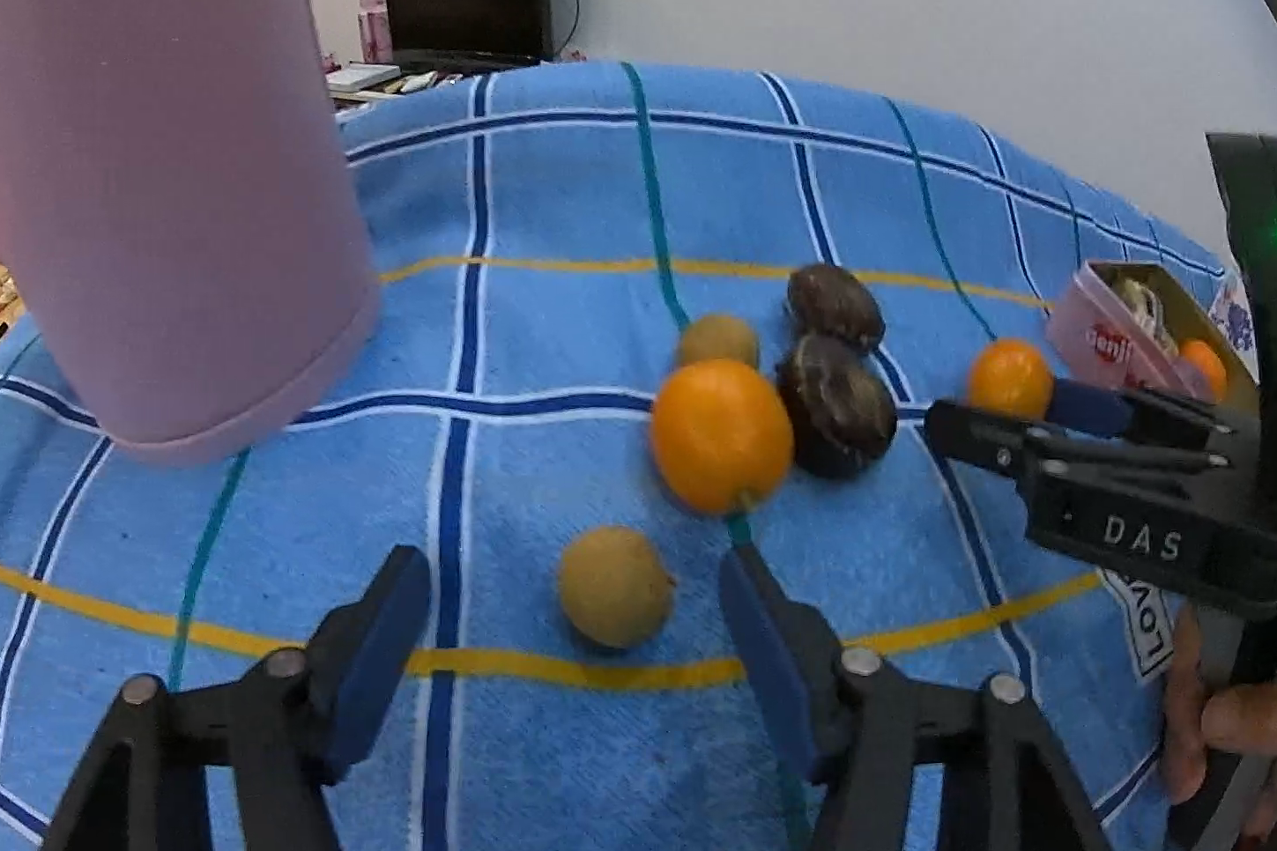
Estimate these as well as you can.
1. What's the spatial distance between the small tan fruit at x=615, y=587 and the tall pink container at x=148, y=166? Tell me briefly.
About 15.3 cm, straight-line.
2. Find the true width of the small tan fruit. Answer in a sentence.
That'd be about 2.4 cm.
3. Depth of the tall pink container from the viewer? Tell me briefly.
Somewhere near 9.3 cm.
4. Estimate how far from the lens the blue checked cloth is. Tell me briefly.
22.5 cm or so.
